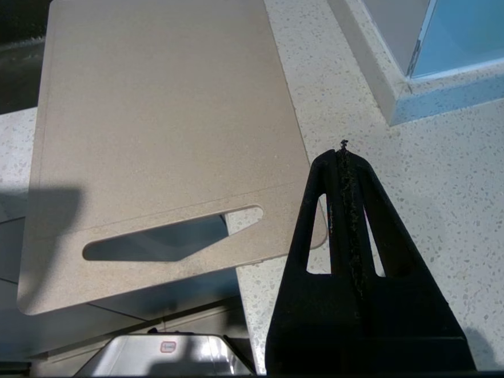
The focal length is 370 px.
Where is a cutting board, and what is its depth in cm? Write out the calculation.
Pixel: (155, 118)
Edges: (32, 159), (291, 100)
Size in pixels = √((291 - 32)² + (159 - 100)²) = 266 px
Actual size ≈ 26.4 cm
Distance from the camera = focal length · actual size / size in pixels = 370 · 26.4 / 266 = 36.7 cm
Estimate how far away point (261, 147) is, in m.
0.358
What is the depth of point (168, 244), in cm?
31.8
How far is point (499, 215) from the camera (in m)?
0.327
